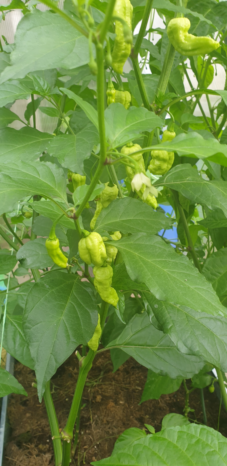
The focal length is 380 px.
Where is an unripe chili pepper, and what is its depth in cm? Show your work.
Location: (188, 39)
Edges: (167, 26), (211, 51)
Size in the image = sqrt((211 - 167)**2 + (51 - 26)**2) = 51 px
Physical size ~ 5.4 cm
Distance from the camera = focal length * physical size / size in the image = 380 * 5.4 / 51 = 40.2 cm
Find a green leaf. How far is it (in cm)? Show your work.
Location: (57, 321)
Edges: (39, 400), (70, 274)
Size in the image = sqrt((70 - 39)**2 + (400 - 274)**2) = 130 px
Physical size ~ 13.9 cm
Distance from the camera = focal length * physical size / size in the image = 380 * 13.9 / 130 = 40.6 cm
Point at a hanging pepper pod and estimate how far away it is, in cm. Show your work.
Location: (55, 250)
Edges: (52, 227), (62, 268)
Size in the image = sqrt((62 - 52)**2 + (268 - 227)**2) = 42 px
Physical size ~ 4.3 cm
Distance from the camera = focal length * physical size / size in the image = 380 * 4.3 / 42 = 38.9 cm
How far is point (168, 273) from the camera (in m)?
0.370
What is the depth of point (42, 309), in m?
0.414
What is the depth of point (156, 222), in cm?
41.7
